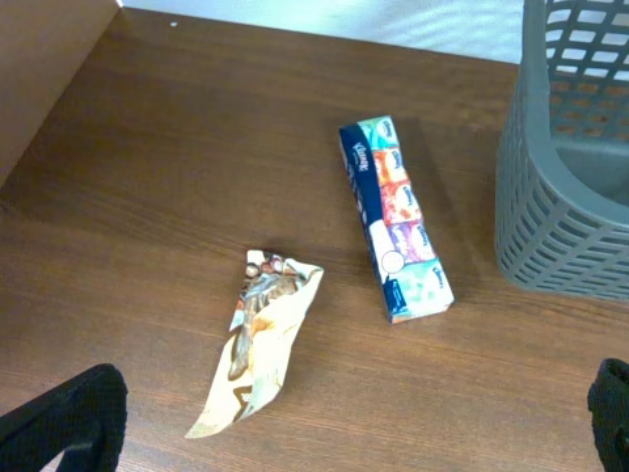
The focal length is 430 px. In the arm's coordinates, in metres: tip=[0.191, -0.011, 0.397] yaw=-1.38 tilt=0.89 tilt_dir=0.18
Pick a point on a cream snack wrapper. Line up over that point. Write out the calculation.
Cream snack wrapper: pixel (282, 281)
Going straight down, the gripper lands at: (370, 425)
Offset right in the image ≈ -0.102 m
Offset up in the image ≈ 0.147 m
Image right, in the arm's axes = (cos(yaw), sin(yaw)) = (cos(-1.38), sin(-1.38)) = (0.190, -0.982)
Image up, in the arm's axes = (-sin(yaw), cos(yaw)) = (0.982, 0.190)
Move = offset right · image right + offset up · image up = -0.102 · (0.190, -0.982) + 0.147 · (0.982, 0.190) = (0.125, 0.128) m
New position = tip + move = (0.191, -0.011) + (0.125, 0.128) = (0.316, 0.117) m
Distance to move = √(0.125² + 0.128²) = 0.179 m
Lined up before moving (within 0.02 m)? 0.179 ≥ 0.02, so no
